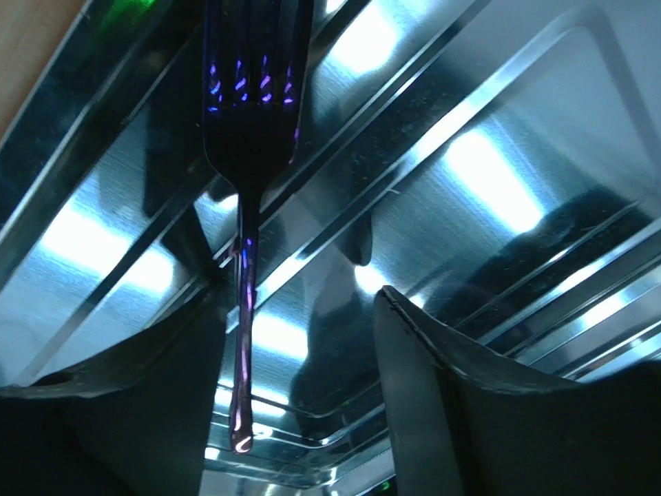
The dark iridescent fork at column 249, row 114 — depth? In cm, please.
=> About 10.8 cm from the camera.
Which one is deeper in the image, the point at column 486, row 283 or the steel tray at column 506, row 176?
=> The point at column 486, row 283 sits farther back.
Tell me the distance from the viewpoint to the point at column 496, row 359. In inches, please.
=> Somewhere near 3.5 in.
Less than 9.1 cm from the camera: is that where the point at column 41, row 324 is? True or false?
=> false
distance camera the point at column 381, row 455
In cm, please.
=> Approximately 26.2 cm.
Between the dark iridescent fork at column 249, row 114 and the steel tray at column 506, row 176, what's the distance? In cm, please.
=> Close to 8.7 cm.
